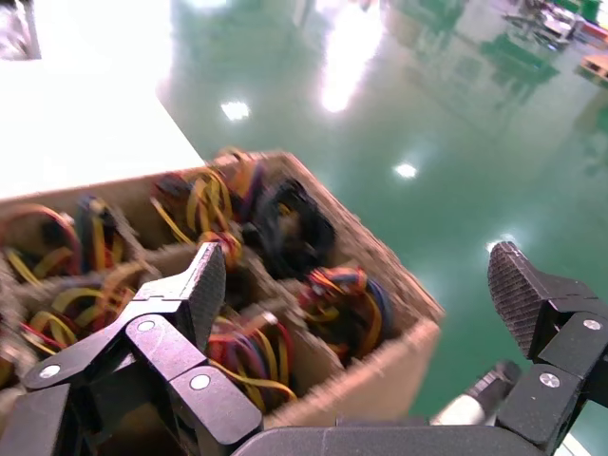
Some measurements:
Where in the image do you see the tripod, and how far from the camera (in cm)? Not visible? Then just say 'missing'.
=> missing
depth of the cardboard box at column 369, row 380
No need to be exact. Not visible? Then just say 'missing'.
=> 29 centimetres
